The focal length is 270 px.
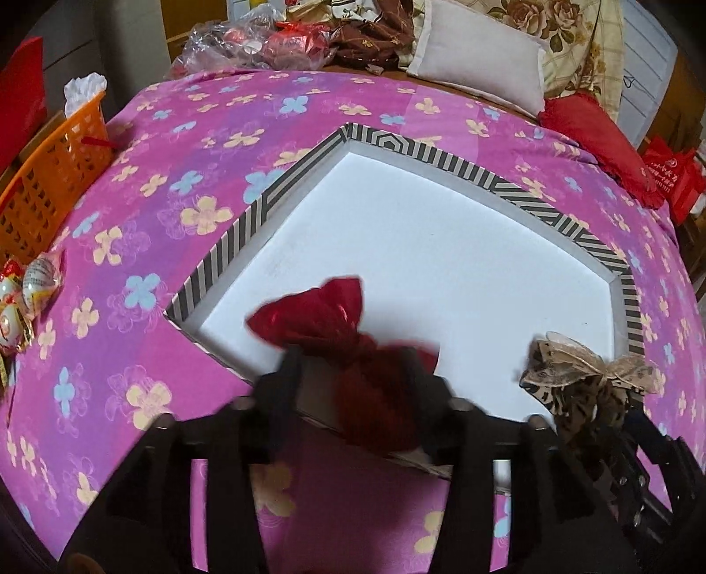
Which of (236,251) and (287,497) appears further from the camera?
(236,251)

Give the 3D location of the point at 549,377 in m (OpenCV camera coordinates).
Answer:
(0.125, 0.055, 0.130)

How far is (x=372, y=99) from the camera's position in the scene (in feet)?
1.14

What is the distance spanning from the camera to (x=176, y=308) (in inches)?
5.07

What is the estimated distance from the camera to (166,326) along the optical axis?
0.16 m

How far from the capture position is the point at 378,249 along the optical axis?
193 millimetres

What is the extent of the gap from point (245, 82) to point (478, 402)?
0.61 metres

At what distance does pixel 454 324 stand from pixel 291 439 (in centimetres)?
12.3

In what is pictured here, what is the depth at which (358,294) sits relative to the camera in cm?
15.9

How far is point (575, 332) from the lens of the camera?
0.552ft

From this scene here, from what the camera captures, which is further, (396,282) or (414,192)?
(414,192)

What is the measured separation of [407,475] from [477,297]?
12.7 centimetres

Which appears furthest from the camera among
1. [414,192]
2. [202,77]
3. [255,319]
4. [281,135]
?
[202,77]

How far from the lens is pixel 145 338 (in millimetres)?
151

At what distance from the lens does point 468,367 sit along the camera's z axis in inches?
6.07

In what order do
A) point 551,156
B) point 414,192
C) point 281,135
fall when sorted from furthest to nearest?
point 551,156 → point 281,135 → point 414,192

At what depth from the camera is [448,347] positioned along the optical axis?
0.16 m

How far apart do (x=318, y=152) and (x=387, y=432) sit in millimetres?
204

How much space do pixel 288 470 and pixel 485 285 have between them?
17.8 centimetres

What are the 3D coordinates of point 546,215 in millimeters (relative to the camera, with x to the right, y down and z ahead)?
(182, -68, 196)

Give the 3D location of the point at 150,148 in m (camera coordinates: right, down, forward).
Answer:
(-0.284, -0.201, 0.272)

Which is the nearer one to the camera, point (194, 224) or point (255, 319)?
point (255, 319)

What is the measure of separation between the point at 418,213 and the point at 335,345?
0.439 ft
